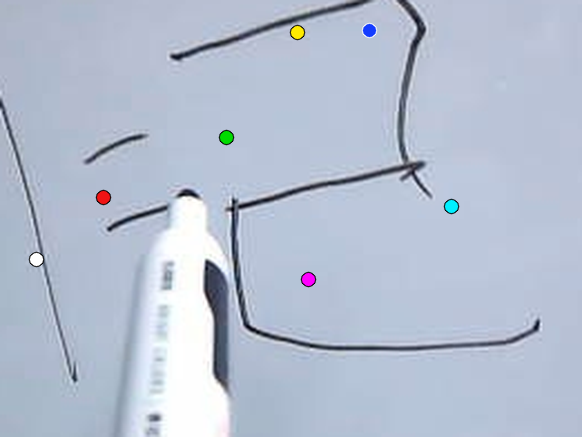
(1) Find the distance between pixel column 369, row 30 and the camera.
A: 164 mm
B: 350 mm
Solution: B
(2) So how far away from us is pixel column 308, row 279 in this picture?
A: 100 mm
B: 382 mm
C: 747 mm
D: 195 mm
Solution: B
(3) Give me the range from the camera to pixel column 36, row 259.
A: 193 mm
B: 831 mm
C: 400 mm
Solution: C
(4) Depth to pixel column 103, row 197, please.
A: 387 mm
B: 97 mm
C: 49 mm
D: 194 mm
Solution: A
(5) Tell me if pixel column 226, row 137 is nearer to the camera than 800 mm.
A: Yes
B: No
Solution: A
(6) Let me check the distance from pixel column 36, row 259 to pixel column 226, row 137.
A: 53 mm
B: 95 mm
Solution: B
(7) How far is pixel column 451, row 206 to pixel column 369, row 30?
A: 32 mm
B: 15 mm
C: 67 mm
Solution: C
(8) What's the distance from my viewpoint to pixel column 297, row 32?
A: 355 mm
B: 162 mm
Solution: A
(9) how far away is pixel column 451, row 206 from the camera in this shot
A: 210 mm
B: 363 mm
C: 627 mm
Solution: B
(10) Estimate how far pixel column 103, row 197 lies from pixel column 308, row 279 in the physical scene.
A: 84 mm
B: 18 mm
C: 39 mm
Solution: A
